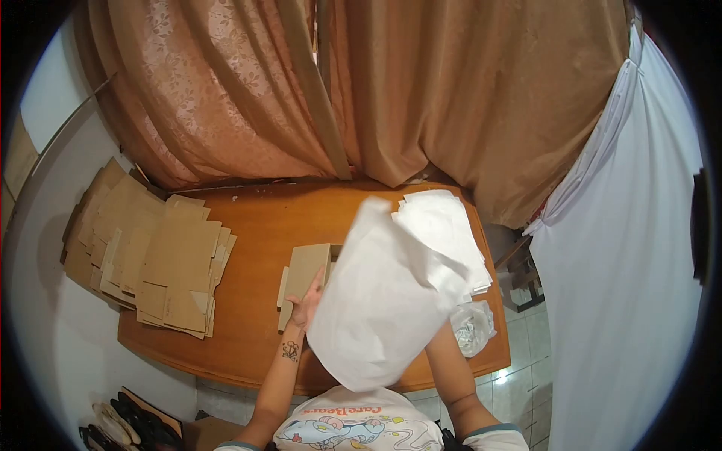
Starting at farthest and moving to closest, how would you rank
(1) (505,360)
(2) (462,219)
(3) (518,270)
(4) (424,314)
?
(3) (518,270) > (2) (462,219) > (1) (505,360) > (4) (424,314)

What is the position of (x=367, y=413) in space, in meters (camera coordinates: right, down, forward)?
(0.018, 0.262, 0.245)

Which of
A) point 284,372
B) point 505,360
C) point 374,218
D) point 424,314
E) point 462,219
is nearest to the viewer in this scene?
point 424,314

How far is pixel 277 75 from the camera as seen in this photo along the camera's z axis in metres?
0.470

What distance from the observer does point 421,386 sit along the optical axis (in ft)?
1.878

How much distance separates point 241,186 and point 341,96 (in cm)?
57.6

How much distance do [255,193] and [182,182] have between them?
396 mm

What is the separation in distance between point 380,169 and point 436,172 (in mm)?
334

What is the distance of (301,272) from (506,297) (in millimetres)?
1497

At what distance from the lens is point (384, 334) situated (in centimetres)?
24.4

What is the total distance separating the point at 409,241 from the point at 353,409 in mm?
254

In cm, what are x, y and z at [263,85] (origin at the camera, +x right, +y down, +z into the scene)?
(-24.9, -38.3, 51.1)

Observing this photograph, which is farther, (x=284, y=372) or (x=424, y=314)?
(x=284, y=372)

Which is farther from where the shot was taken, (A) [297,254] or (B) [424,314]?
(A) [297,254]

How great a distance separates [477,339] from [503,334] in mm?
153

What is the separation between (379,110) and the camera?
0.600 meters

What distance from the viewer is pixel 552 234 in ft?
2.382

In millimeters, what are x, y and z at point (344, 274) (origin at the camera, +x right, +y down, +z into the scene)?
(-14, 67, 318)

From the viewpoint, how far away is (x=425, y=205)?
0.860m

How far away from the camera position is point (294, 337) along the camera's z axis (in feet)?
1.451

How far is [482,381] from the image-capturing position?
1.042 m

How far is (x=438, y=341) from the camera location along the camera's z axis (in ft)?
1.033

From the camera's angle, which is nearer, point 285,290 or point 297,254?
point 285,290
